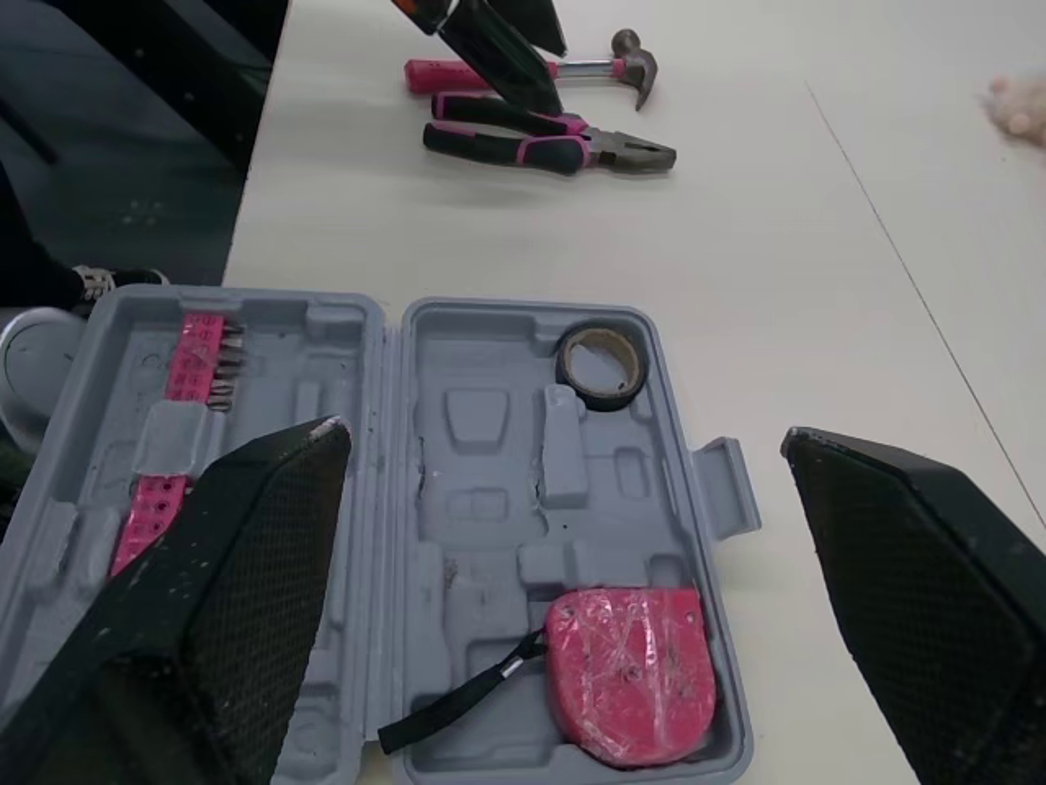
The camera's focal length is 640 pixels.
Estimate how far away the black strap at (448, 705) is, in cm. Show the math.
Physical size: about 6.2 cm
Edge pixels: (383, 747), (543, 645)
Apparent size = sqrt((543 - 383)^2 + (747 - 645)^2) = 190 px
Distance from the camera = focal length * physical size / apparent size = 640 * 6.2 / 190 = 20.9 cm
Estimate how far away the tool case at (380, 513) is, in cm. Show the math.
Physical size: about 16.1 cm
Edge pixels: (374, 737), (386, 324)
Apparent size = sqrt((386 - 374)^2 + (737 - 324)^2) = 413 px
Distance from the camera = focal length * physical size / apparent size = 640 * 16.1 / 413 = 24.9 cm
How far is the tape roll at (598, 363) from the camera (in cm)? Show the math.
Physical size: about 4.2 cm
Edge pixels: (564, 336), (635, 394)
Apparent size = sqrt((635 - 564)^2 + (394 - 336)^2) = 92 px
Distance from the camera = focal length * physical size / apparent size = 640 * 4.2 / 92 = 29.2 cm
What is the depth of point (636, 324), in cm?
30.5
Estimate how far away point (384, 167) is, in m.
0.365
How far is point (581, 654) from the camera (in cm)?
21.9
